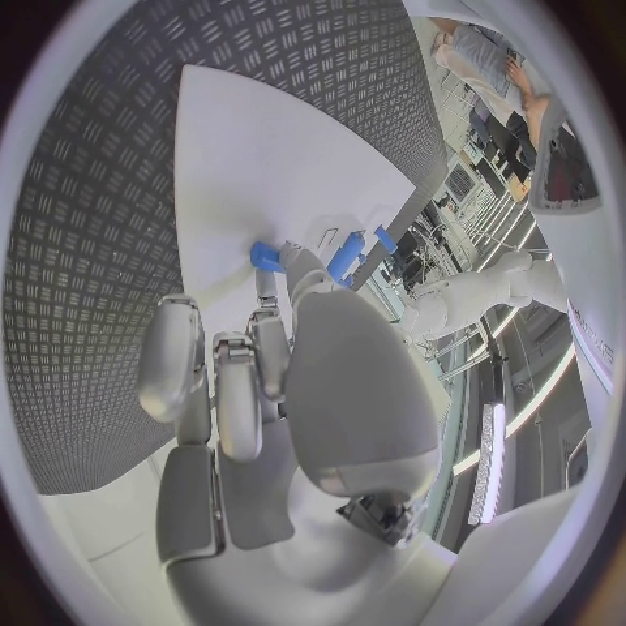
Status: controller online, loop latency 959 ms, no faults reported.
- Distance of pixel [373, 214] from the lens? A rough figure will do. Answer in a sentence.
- The camera is separated from pixel [373, 214] by 22 centimetres.
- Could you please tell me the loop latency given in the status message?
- The reported loop latency is 959 ms.
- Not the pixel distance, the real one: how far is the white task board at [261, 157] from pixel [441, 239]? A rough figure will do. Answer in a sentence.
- The real-world distance between the white task board at [261, 157] and pixel [441, 239] is approximately 84 centimetres.
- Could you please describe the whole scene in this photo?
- A grey and white robotic hand reaches over a pale board resting on a dark, patterned surface. Several blue pieces are on or near the board, and another white robot arm is visible to the right. The background looks like an indoor workspace with bright strip lights, and part of a person can be seen near the top right.
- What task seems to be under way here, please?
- Handling a small blue piece
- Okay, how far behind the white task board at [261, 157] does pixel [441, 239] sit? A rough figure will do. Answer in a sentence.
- The distance from the camera to pixel [441, 239] minus the distance to the white task board at [261, 157] comes out to 54 centimetres.
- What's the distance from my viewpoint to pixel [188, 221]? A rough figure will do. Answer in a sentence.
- Pixel [188, 221] appears at a camera distance of 7 centimetres.
